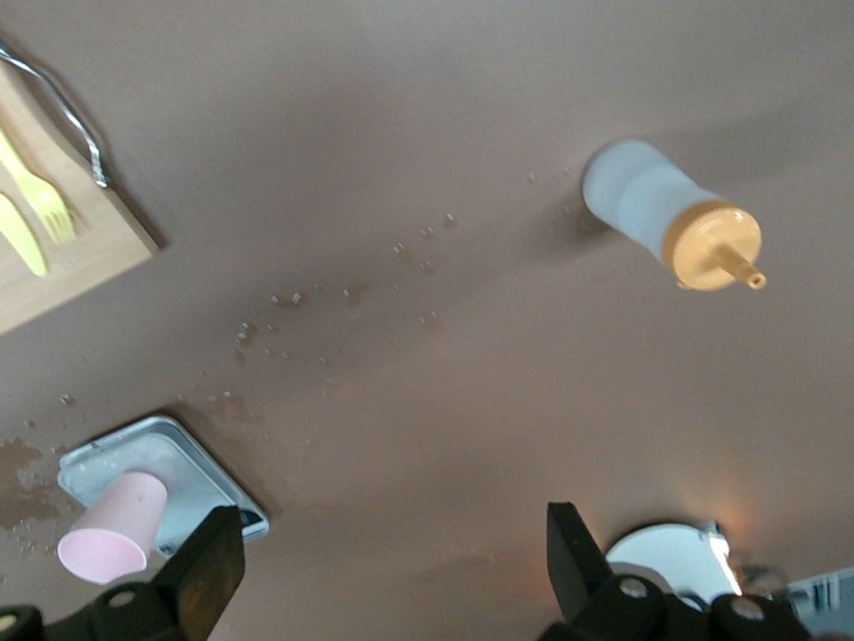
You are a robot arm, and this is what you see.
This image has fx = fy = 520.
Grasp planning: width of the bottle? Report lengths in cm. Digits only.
5.1

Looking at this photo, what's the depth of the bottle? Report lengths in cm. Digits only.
30.8

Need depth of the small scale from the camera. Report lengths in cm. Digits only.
52.2

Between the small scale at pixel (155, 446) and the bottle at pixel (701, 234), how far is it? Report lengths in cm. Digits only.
52.3

